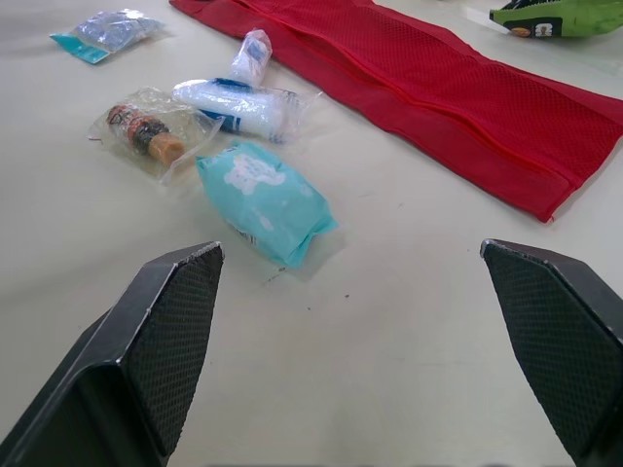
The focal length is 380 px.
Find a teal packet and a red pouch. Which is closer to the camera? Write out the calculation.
Teal packet: pixel (258, 194), depth ≈ 20.8 cm
Red pouch: pixel (527, 135), depth ≈ 29.5 cm
Depths: 20.8 < 29.5
Closer: teal packet
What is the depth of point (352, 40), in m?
0.390
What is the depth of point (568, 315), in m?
0.067
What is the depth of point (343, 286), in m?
0.200
